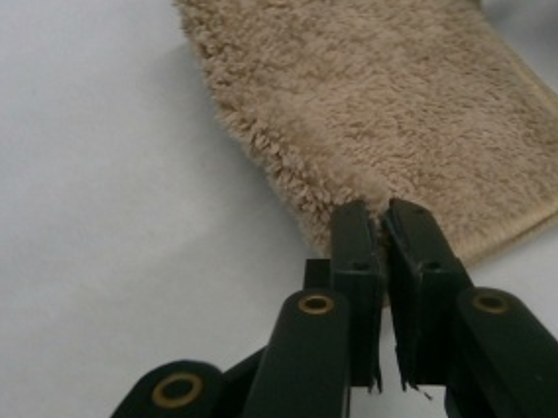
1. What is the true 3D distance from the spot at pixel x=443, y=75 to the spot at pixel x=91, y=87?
Approximately 12.3cm.
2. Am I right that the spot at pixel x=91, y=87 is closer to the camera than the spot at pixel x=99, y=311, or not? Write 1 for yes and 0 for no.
0
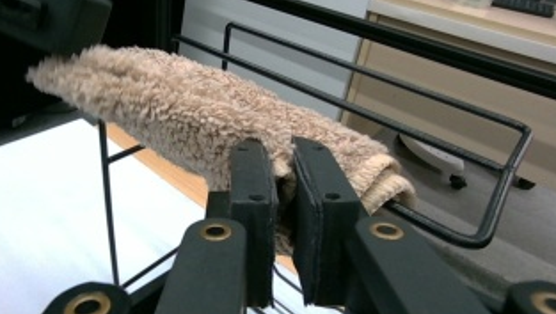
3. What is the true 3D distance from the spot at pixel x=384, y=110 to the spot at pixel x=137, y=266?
Approximately 119.1cm.
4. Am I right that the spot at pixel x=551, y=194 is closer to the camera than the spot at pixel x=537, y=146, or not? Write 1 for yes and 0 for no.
0
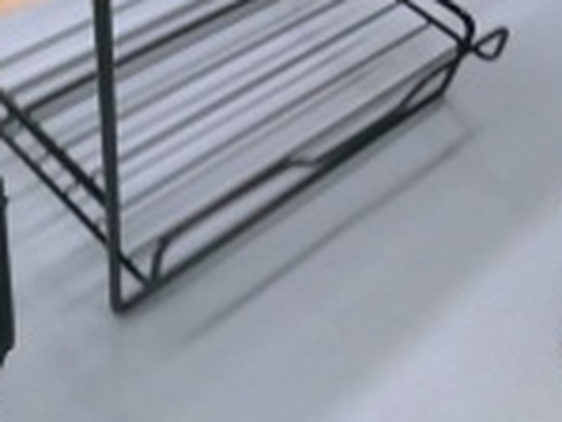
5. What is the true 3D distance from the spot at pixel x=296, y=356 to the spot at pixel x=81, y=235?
Approximately 9.4cm.
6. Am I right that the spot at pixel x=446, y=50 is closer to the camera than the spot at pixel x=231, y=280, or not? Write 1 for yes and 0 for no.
0
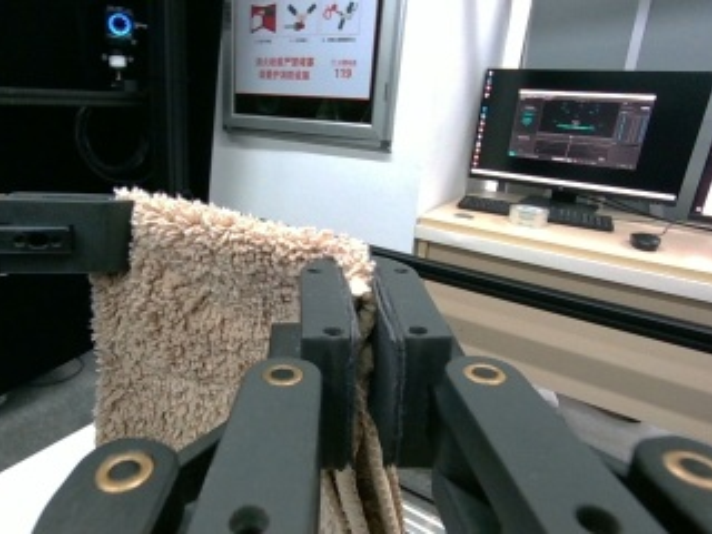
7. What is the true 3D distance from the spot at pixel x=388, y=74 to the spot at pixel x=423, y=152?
Approximately 23.5cm.
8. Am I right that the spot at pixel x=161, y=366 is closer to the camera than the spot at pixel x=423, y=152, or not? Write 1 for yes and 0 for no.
1
